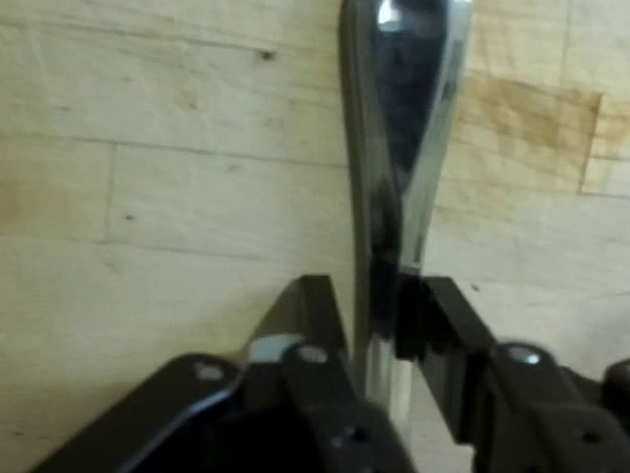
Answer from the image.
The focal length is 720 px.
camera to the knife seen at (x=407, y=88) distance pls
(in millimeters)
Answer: 157 mm.
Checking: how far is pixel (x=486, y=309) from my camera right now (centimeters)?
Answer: 18.2 cm.
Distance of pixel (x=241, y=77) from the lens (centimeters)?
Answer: 16.0 cm.
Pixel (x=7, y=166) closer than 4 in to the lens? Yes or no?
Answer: No.
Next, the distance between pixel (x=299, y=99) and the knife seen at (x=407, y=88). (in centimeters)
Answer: 2.4 cm.
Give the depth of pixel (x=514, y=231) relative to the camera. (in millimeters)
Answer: 178 mm.
